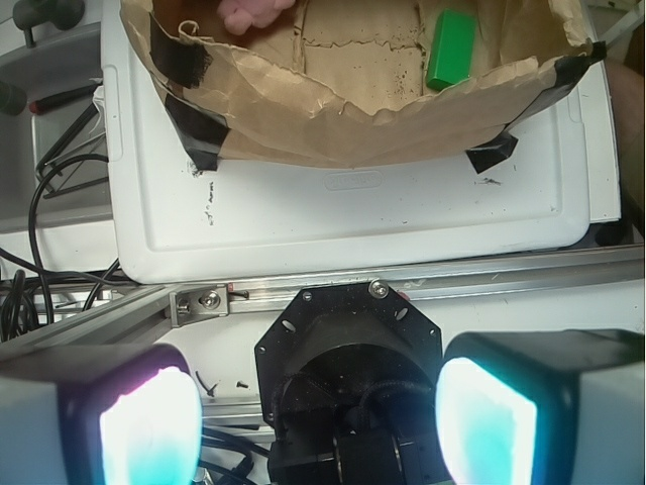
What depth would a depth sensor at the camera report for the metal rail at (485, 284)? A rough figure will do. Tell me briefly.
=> Looks like 28 cm.
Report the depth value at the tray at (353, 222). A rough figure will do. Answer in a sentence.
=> The camera is 28 cm from the tray at (353, 222).
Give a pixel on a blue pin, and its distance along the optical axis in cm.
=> I can't find the blue pin in this picture.
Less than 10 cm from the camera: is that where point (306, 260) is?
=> No
